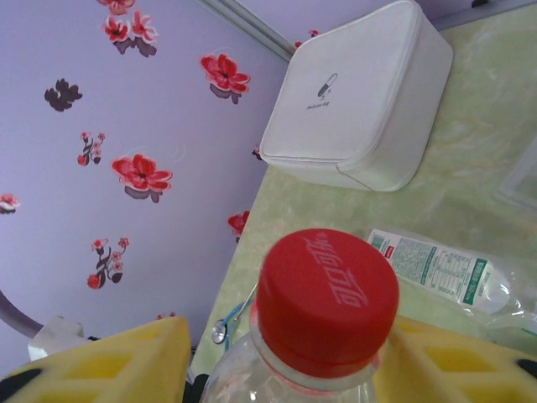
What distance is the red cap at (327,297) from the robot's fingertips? The red cap at (327,297) is 1.3 in away.
